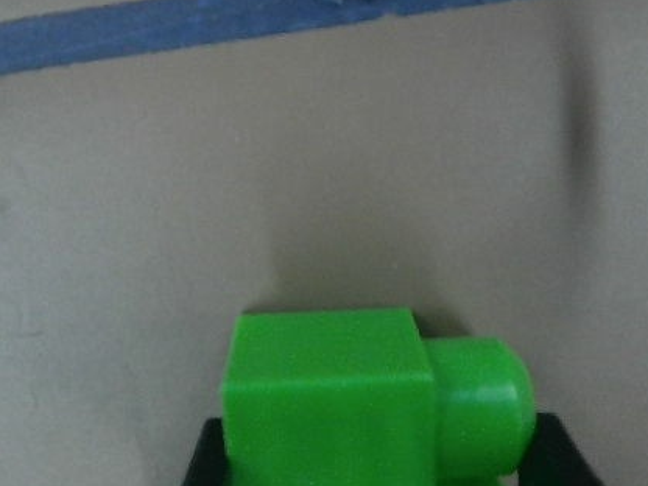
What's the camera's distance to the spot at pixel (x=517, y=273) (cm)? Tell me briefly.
It's roughly 15.7 cm from the lens.
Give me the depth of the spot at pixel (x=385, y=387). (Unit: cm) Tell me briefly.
Maybe 13.0 cm.
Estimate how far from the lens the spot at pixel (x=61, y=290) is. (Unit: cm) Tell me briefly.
Roughly 15.9 cm from the viewpoint.
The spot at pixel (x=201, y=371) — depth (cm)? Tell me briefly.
Somewhere near 16.5 cm.
